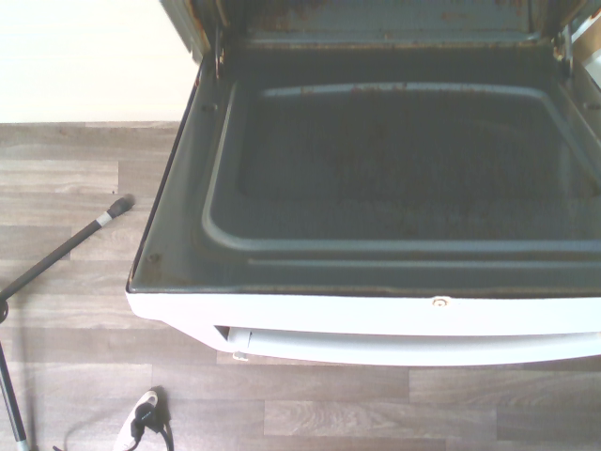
Which is the closer of the two, pixel <32, 250> or pixel <545, 300>?
pixel <545, 300>
Depth reading at pixel <326, 83>? Give it in cm.
63.6cm
Is pixel <212, 116> or pixel <403, 268> the nearer one?
pixel <403, 268>
